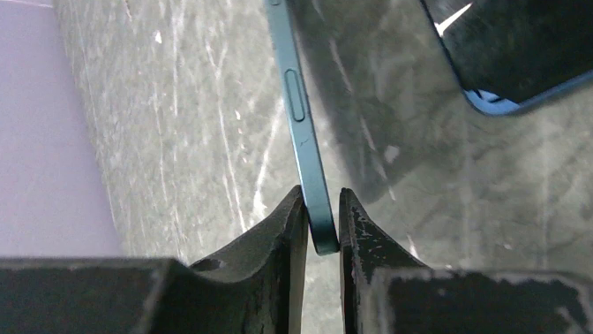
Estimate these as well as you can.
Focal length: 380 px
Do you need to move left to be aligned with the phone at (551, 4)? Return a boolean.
False
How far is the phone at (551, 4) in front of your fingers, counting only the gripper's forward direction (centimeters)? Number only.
2.3
